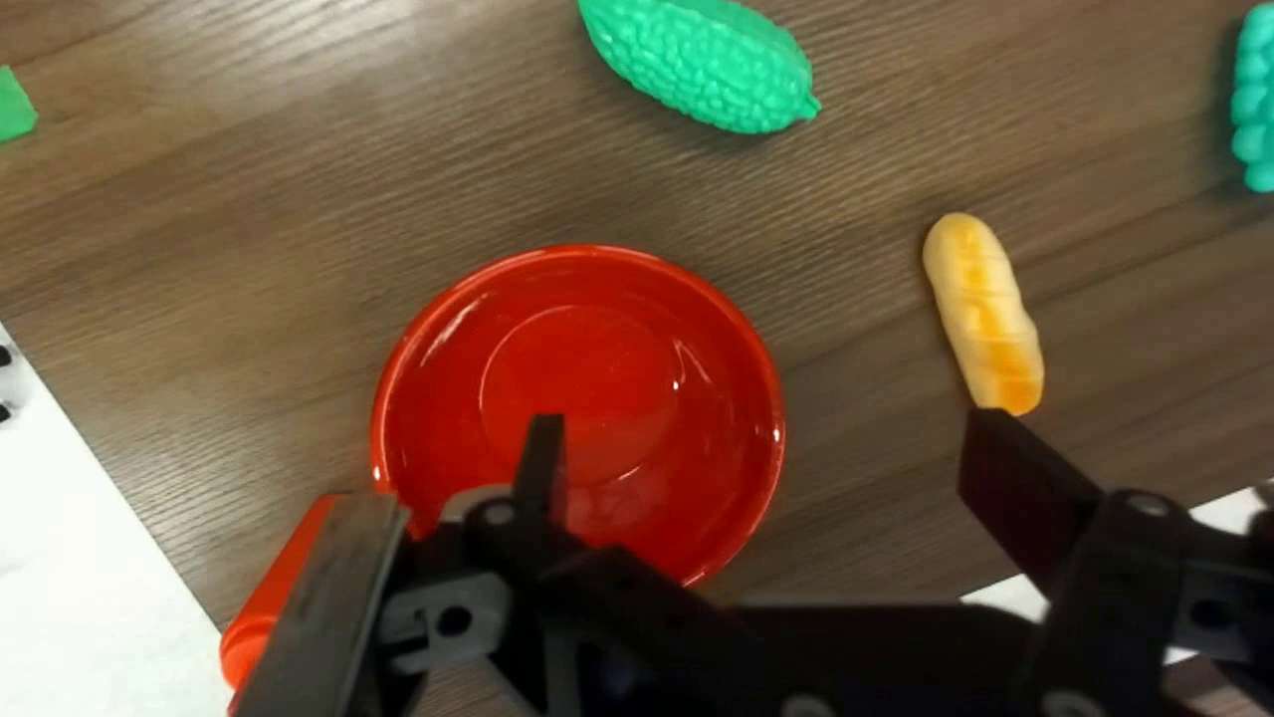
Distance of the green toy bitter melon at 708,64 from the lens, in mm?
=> Estimated at 261mm.
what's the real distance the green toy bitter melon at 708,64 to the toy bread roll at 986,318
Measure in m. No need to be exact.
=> About 0.17m apart.
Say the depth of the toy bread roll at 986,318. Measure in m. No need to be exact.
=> Roughly 0.32m.
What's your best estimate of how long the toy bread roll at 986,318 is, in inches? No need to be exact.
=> About 4in.
